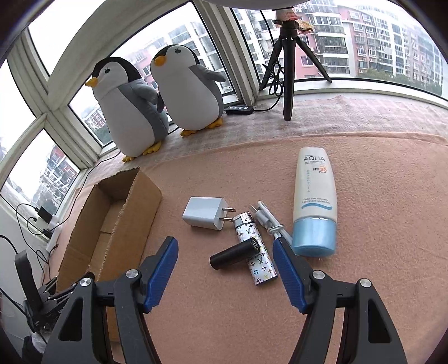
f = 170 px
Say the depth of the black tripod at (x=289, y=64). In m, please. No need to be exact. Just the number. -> 0.22
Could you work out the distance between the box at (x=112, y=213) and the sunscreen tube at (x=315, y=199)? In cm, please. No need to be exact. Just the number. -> 36
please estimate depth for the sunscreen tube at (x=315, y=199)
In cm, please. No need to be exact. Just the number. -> 15
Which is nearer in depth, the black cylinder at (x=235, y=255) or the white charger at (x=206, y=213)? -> black cylinder
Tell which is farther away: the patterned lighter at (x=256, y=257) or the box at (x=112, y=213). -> box
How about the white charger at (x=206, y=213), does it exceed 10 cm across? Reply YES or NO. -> NO
